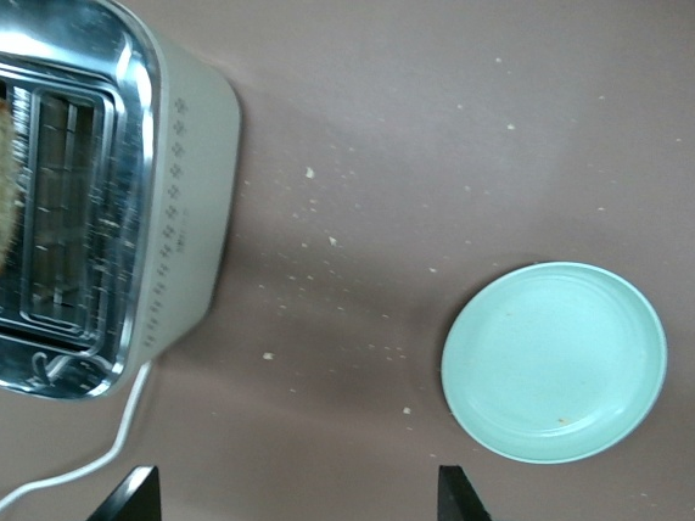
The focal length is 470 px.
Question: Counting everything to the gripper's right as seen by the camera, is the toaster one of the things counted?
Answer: No

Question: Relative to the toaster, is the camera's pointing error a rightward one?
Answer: Yes

